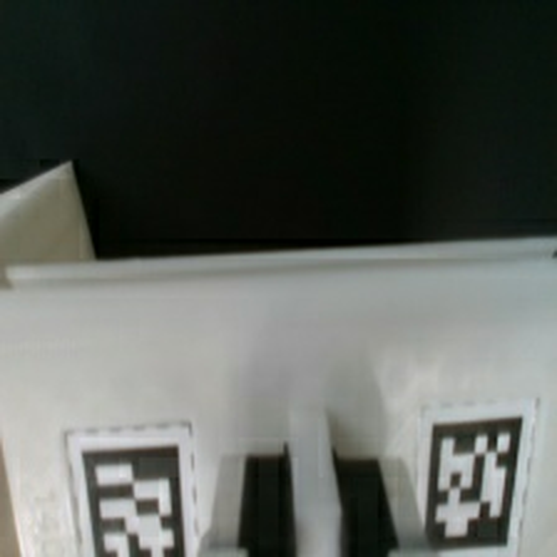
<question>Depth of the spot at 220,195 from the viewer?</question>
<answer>13.2 cm.</answer>
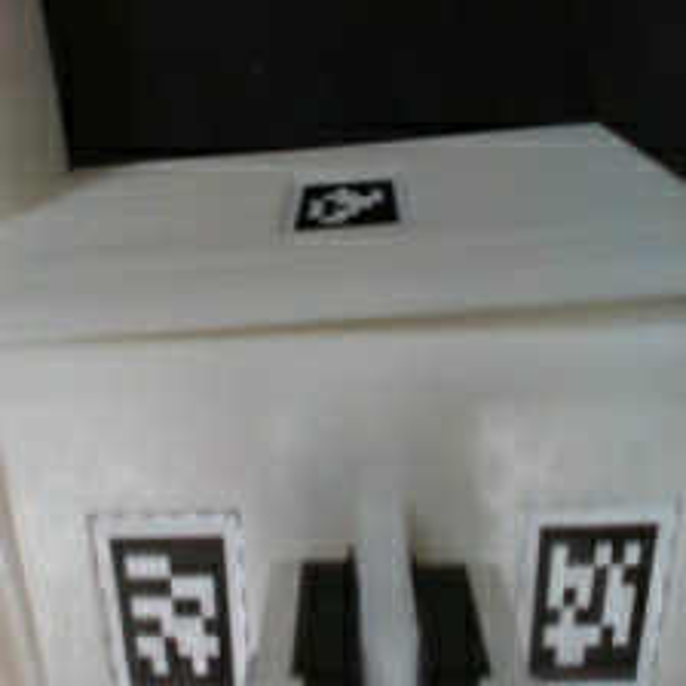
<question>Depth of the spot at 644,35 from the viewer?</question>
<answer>11.7 cm.</answer>
